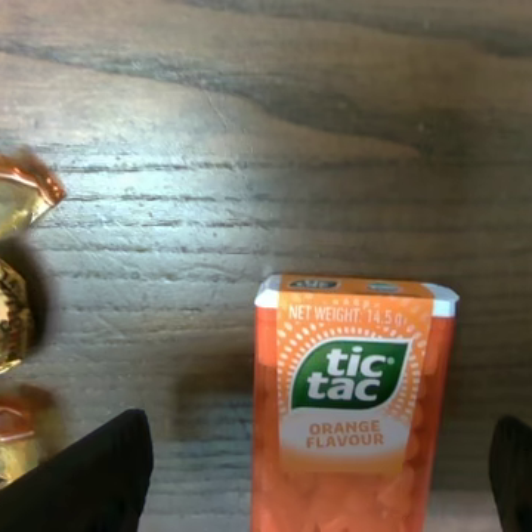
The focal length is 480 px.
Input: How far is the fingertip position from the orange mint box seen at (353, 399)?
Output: 14 mm
